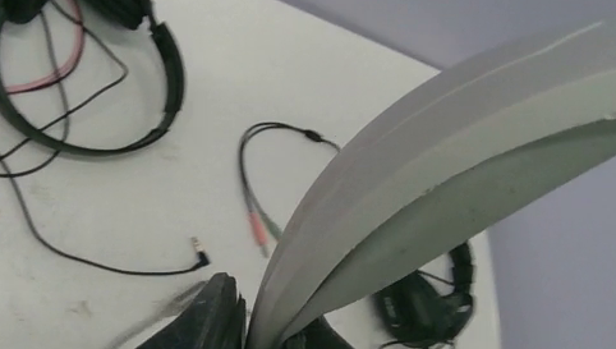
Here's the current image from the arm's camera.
Give me the direct distance from the bulky white-grey headset at (510, 104) to the point at (504, 78).
0.5 centimeters

Give me the direct distance from the thin black headset at (78, 40) to the point at (169, 12).
10.3 centimeters

Give me the direct distance from the point at (82, 102) to the point at (582, 216).
66.4 centimeters

Give me the direct distance from the point at (518, 58) to the point at (405, 246).
3.8 centimeters

Camera distance of the bulky white-grey headset at (510, 104)?
8.0 centimeters

